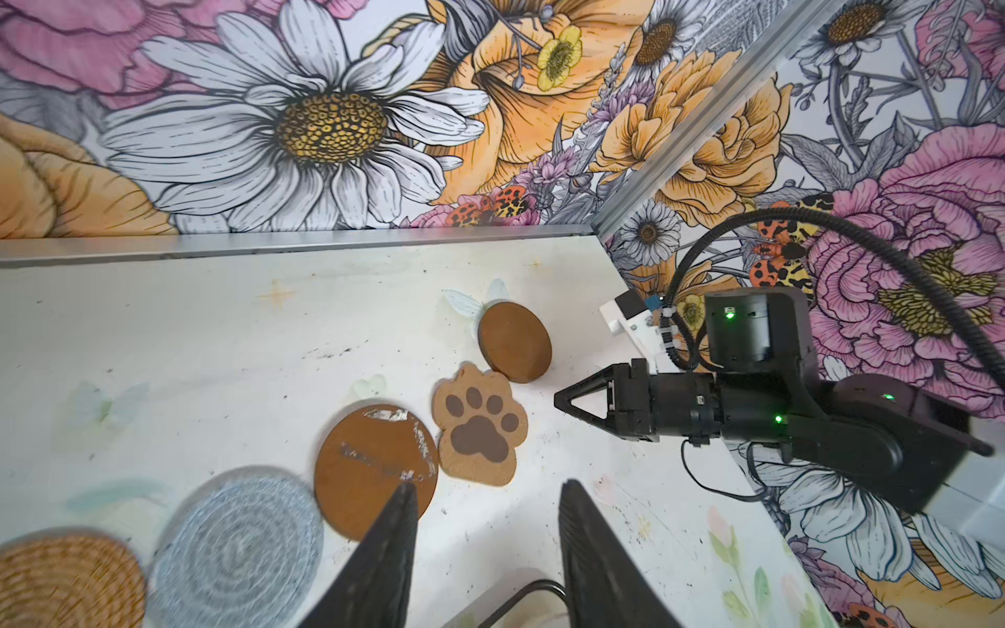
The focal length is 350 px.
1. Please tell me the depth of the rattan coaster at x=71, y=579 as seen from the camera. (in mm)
219
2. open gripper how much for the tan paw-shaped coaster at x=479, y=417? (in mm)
114
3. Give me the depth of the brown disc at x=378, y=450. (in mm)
330
